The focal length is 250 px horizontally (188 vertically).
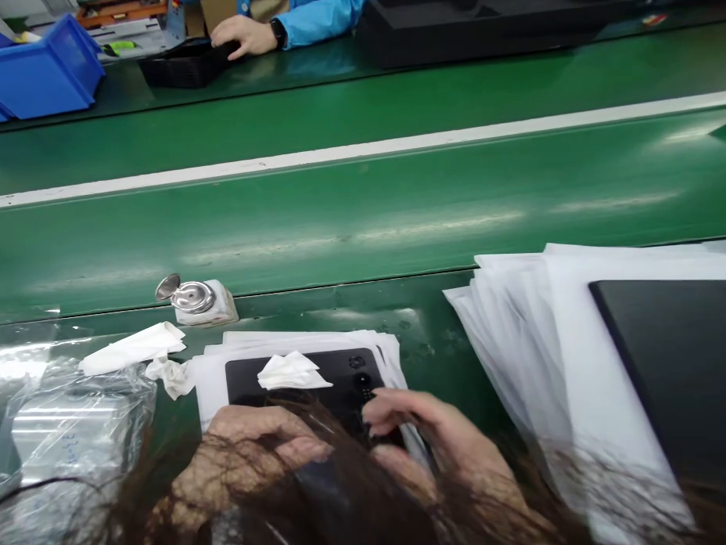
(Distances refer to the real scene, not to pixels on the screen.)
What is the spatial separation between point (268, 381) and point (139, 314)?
20.2 centimetres

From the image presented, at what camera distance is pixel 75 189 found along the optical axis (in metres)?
0.293

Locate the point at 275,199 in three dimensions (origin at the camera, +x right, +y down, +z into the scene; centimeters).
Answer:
(-13.5, -16.2, 39.4)

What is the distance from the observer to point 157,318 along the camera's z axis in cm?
25.0

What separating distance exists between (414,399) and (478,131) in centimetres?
56.7

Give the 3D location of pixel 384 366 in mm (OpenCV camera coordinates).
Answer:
(20, 130, 296)

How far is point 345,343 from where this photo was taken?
0.285m

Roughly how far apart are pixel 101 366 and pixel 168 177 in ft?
1.364

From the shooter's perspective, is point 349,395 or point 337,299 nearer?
point 349,395

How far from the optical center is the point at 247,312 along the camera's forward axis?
0.289 metres

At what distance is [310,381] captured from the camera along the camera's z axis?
25.0 centimetres

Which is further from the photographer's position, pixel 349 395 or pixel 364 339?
pixel 364 339

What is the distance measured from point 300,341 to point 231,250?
20.0 cm

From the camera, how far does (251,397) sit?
231 mm

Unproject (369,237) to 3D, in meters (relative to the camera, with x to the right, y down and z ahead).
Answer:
(0.008, -0.069, 0.403)

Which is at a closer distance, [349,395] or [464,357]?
[349,395]

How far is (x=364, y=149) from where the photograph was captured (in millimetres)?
477

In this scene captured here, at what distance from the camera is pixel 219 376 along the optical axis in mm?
231

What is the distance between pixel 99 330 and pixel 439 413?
36.9 centimetres

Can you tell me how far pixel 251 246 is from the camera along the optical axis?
1.128ft

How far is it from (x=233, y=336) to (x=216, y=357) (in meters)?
0.037
